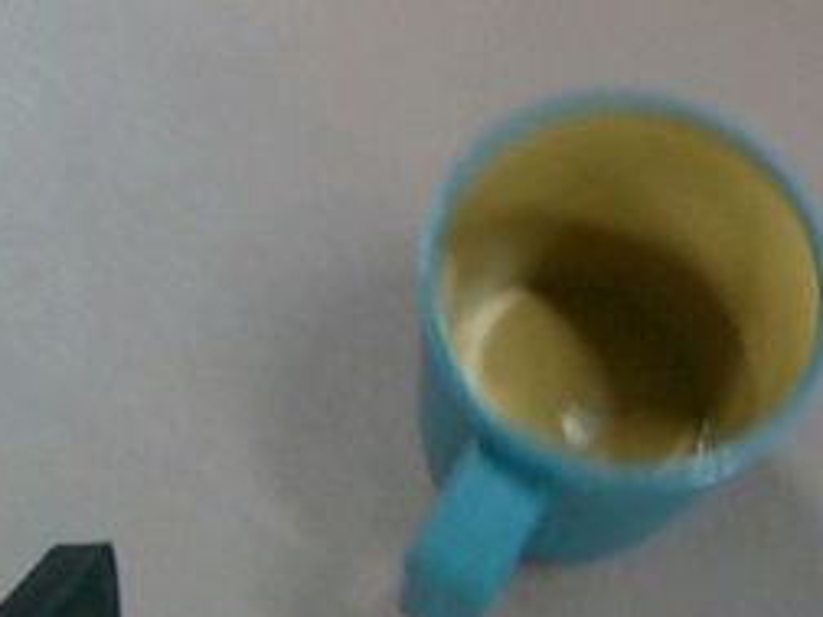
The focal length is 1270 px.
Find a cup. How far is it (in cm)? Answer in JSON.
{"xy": [628, 295], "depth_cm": 34.2}
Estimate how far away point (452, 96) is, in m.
0.372
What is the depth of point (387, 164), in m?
0.358
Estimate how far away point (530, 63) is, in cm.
38.2
